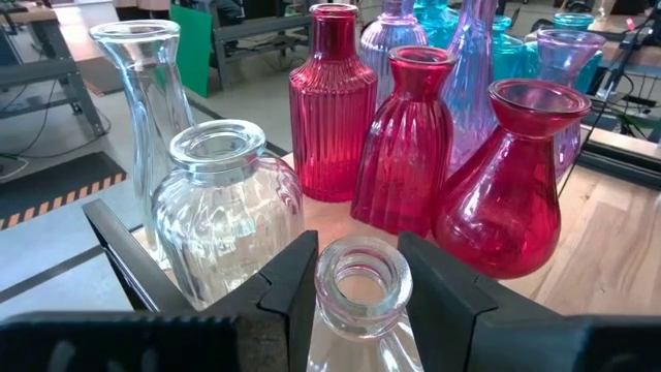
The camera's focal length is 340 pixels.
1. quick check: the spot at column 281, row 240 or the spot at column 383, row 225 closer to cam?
spot at column 281, row 240
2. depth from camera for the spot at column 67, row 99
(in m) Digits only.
2.571
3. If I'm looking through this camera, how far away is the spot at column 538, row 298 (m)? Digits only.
0.351
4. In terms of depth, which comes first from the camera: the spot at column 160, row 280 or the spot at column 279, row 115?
spot at column 160, row 280
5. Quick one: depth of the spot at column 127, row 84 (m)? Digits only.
0.148
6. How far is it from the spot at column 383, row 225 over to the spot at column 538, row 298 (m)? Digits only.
0.242
